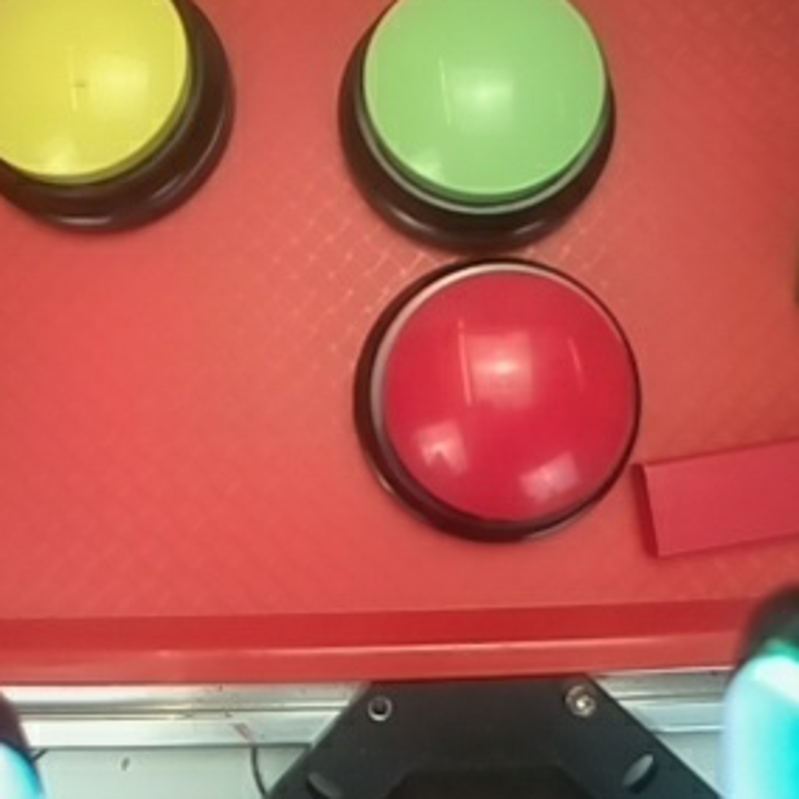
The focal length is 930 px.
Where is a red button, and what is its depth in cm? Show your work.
Location: (502, 392)
Opposite edges: (499, 263), (499, 538)
Span in pixels = 538 - 263 = 275 px
Actual span ~ 8.1 cm
Distance from the camera = focal length * actual span / span in pixels = 930 * 8.1 / 275 = 27.4 cm
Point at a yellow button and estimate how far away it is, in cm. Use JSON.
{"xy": [68, 68], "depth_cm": 26.7}
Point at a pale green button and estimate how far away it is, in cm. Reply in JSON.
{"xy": [479, 91], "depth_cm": 26.9}
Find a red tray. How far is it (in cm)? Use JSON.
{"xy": [108, 533], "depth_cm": 28.9}
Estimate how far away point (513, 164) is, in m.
0.269
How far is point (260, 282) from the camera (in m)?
0.296
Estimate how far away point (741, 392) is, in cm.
29.3
